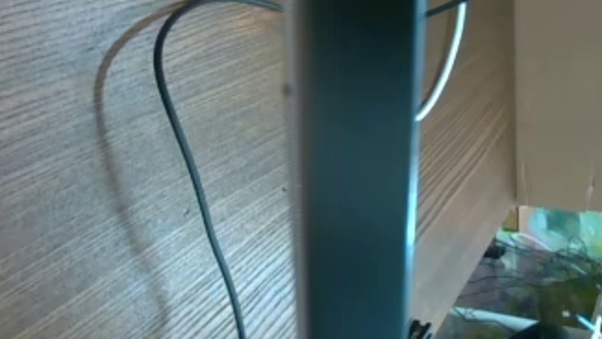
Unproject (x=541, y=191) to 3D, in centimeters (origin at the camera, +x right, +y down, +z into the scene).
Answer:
(36.8, 3.4, 88.6)

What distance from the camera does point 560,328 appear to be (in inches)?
71.14

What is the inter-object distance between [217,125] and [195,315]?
110mm

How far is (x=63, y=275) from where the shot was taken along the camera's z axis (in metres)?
0.277

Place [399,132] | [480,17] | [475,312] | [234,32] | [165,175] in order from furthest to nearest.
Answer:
[475,312]
[480,17]
[234,32]
[165,175]
[399,132]

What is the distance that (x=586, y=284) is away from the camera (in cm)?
220.4

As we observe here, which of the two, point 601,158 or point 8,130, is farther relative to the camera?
point 601,158

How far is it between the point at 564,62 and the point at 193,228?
63.5 cm

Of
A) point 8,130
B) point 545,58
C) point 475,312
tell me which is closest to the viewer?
point 8,130

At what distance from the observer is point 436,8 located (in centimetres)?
57.9

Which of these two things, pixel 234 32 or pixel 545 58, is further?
pixel 545 58

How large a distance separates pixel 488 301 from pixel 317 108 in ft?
8.197

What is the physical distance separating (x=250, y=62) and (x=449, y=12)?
32.5 cm

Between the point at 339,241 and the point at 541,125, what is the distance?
0.862 m

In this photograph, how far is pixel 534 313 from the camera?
219.9 centimetres

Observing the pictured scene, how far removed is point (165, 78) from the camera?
0.317m

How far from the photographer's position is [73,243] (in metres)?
0.281

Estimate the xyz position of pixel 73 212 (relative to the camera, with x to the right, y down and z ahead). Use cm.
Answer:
(-10.1, 1.9, 27.9)

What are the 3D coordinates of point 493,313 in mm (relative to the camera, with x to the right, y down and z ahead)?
(716, 536, 2147)

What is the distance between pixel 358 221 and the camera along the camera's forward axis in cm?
5.0

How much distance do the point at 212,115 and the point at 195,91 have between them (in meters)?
0.018

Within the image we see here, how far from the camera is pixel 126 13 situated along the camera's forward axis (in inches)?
11.59
